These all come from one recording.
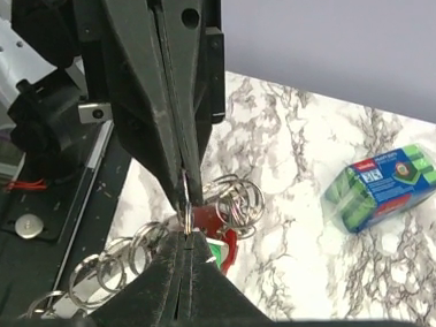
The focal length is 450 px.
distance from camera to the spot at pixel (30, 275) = 18.3 inches
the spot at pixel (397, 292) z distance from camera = 21.5 inches
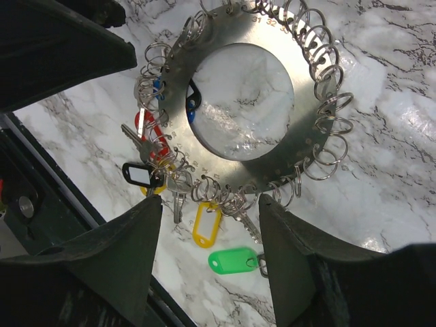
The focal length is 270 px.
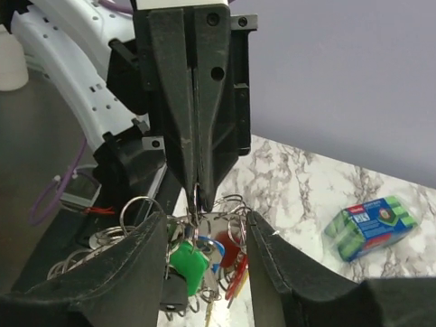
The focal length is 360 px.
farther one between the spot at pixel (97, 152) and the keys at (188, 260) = the spot at pixel (97, 152)
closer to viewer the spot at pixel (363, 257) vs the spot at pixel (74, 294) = the spot at pixel (74, 294)
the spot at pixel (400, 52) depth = 24.4 inches
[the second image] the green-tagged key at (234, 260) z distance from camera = 9.2 inches
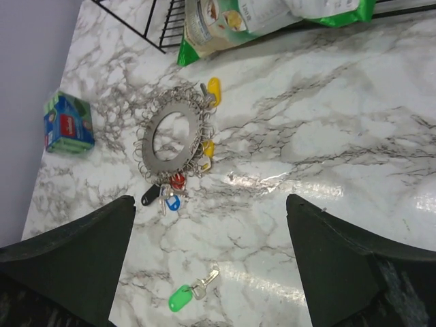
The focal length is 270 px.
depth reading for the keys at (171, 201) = 16.4 inches
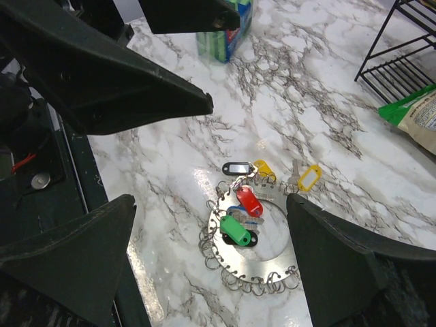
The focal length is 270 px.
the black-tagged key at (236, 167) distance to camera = 16.6 inches
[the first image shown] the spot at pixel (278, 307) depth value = 19.8 inches
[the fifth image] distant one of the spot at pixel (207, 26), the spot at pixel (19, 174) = the spot at pixel (19, 174)
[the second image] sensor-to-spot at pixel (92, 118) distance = 10.9 inches
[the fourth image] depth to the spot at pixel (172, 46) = 19.1 inches
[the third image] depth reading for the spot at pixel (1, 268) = 18.2 inches
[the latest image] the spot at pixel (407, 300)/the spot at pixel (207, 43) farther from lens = the spot at pixel (207, 43)
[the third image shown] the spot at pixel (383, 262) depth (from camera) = 23.6 inches
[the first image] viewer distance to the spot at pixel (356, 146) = 26.9 inches
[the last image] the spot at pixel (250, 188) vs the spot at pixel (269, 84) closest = the spot at pixel (250, 188)
